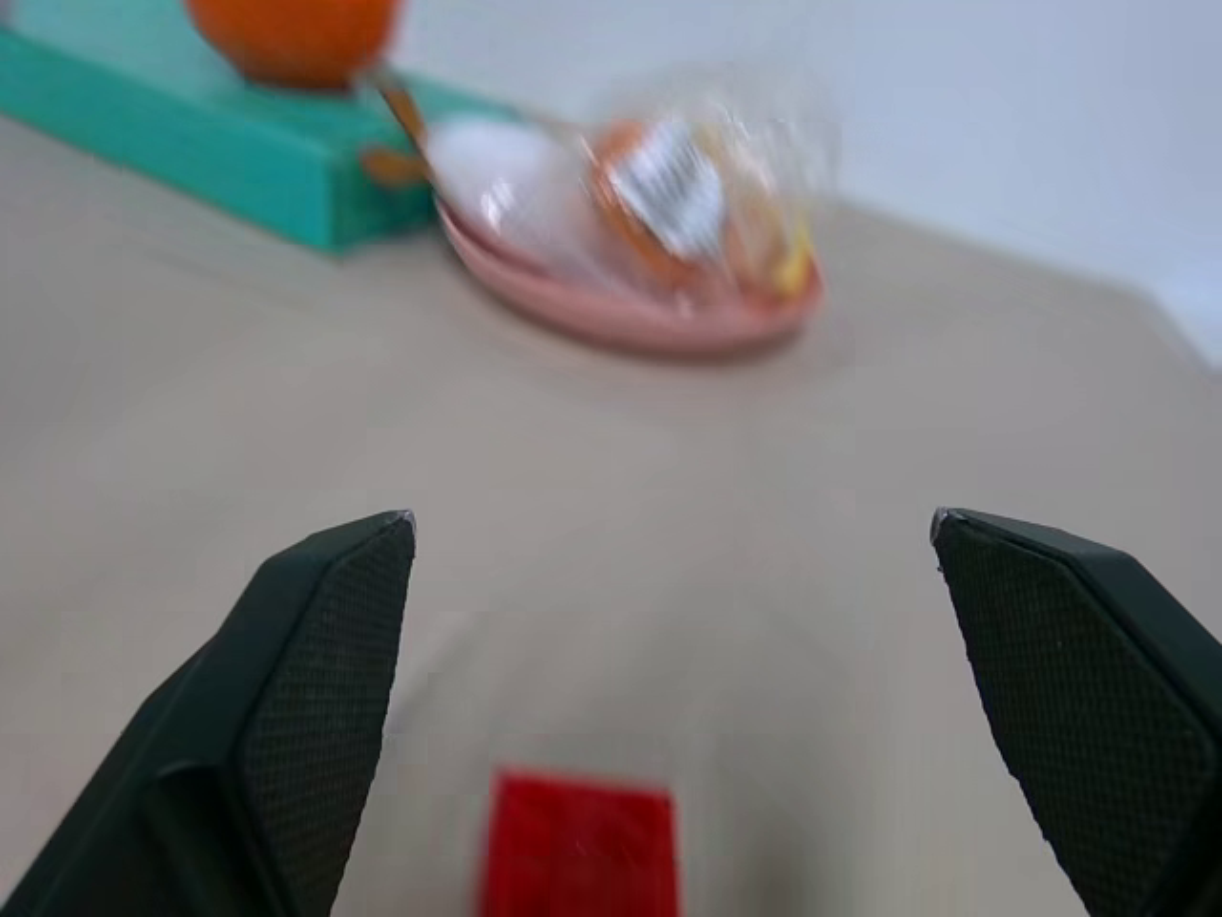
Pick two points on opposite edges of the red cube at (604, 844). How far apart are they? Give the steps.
Physical span ≈ 3.0 cm
Endpoints: (487, 844), (674, 844)
Apparent span = 674 − 487 = 187 px
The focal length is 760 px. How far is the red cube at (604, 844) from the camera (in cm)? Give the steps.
Depth = focal length × physical span / apparent span = 760 × 3.0 / 187 = 12.2 cm
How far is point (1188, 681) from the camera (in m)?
0.061
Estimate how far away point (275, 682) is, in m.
0.062
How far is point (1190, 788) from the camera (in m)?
0.060
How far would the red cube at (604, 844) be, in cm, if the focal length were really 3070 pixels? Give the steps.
Depth = focal length × physical span / apparent span = 3070 × 3.0 / 187 = 49.3 cm
